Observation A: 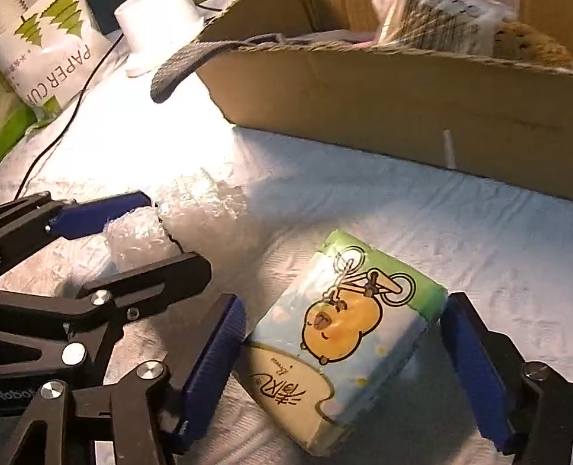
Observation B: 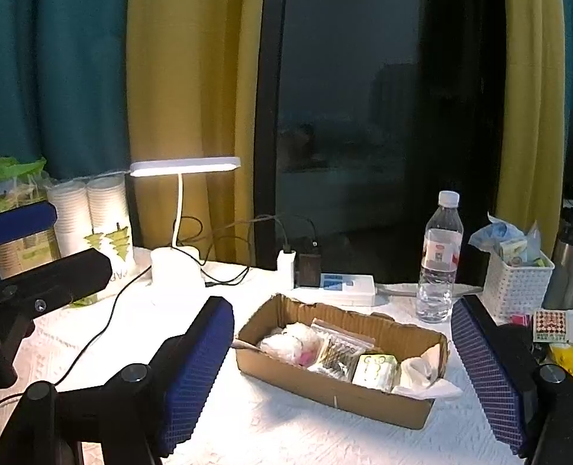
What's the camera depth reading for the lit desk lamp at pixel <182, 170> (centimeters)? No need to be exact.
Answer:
About 47 centimeters.
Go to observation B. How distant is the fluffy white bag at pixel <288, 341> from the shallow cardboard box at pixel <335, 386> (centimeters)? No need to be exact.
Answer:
About 9 centimeters.
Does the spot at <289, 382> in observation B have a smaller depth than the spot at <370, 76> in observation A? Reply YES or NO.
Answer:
NO.
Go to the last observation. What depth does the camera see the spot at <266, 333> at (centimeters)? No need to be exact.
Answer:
About 54 centimeters.
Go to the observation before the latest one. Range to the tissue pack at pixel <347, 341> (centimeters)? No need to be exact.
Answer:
About 10 centimeters.
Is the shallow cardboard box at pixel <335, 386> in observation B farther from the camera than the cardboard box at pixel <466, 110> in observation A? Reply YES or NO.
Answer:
YES.
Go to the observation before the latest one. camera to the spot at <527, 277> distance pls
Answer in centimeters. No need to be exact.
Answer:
About 11 centimeters.
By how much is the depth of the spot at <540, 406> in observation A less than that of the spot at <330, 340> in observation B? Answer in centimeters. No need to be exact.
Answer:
40 centimeters.
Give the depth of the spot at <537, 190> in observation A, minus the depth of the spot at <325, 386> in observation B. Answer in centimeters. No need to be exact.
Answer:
-28 centimeters.
